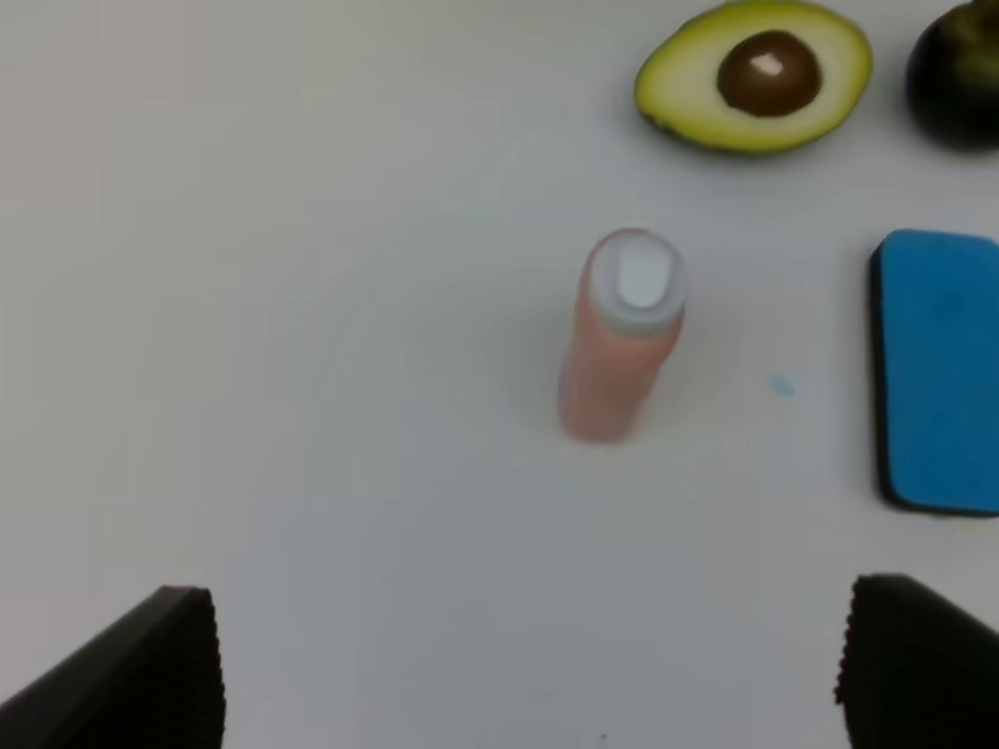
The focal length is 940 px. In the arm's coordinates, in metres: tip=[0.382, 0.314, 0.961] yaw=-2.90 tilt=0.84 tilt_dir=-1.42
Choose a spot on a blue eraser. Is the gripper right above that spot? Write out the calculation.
Blue eraser: pixel (940, 367)
Going straight down, the gripper lands at: (449, 742)
Gap right in the image ≈ 0.187 m
Gap up in the image ≈ 0.135 m
Image right, in the arm's axes = (cos(yaw), sin(yaw)) = (cos(-2.90), sin(-2.90)) = (-0.971, -0.239)
Image up, in the arm's axes = (-sin(yaw), cos(yaw)) = (0.239, -0.971)
Move = gap right · image right + gap up · image up = 0.187 · (-0.971, -0.239) + 0.135 · (0.239, -0.971) = (-0.149, -0.176) m
Target = tip + move = (0.382, 0.314) + (-0.149, -0.176) = (0.233, 0.138) m
Length of the move = √((-0.149)² + (-0.176)²) = 0.231 m
Lined up (within 0.02 m)? 0.231 ≥ 0.02, so no
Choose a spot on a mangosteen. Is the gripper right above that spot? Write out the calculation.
Mangosteen: pixel (960, 70)
Going straight down, the gripper lands at: (449, 742)
Gap right in the image ≈ 0.196 m
Gap up in the image ≈ 0.247 m
Image right, in the arm's axes = (cos(yaw), sin(yaw)) = (cos(-2.90), sin(-2.90)) = (-0.971, -0.239)
Image up, in the arm's axes = (-sin(yaw), cos(yaw)) = (0.239, -0.971)
Move = gap right · image right + gap up · image up = 0.196 · (-0.971, -0.239) + 0.247 · (0.239, -0.971) = (-0.131, -0.287) m
Target = tip + move = (0.382, 0.314) + (-0.131, -0.287) = (0.251, 0.027) m
Length of the move = √((-0.131)² + (-0.287)²) = 0.315 m
Lined up (within 0.02 m)? 0.315 ≥ 0.02, so no
